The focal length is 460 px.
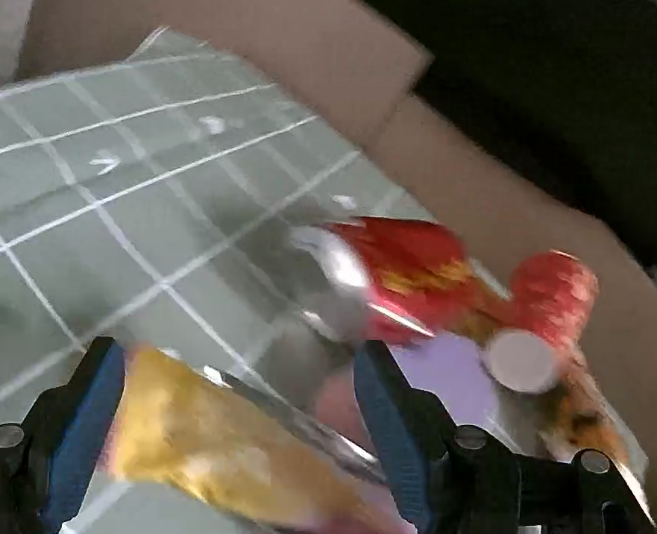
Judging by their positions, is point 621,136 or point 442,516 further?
point 621,136

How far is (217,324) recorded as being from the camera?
7.20 inches

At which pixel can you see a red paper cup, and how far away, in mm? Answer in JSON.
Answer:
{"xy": [549, 309], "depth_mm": 261}

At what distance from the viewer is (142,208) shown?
0.635ft

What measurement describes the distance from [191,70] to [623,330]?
0.440 metres

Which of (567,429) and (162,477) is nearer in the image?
(162,477)

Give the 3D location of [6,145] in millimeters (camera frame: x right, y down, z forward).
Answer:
(-139, -52, 160)

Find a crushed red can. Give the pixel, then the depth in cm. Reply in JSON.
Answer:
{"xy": [392, 272], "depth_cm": 19.0}

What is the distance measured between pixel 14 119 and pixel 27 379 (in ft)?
0.428

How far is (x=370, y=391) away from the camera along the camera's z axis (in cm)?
10.7

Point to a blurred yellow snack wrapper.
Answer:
(219,444)

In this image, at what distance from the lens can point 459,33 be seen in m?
0.312

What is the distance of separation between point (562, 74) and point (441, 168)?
0.131 m

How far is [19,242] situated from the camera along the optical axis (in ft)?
0.466

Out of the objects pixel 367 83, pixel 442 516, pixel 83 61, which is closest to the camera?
pixel 442 516

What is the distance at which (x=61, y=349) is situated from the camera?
13.2 centimetres

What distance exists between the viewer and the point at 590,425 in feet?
0.824

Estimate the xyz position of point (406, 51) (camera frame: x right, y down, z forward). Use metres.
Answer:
(0.069, -0.170, 0.341)

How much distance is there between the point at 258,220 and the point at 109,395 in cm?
15.6

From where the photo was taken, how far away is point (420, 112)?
1.179ft
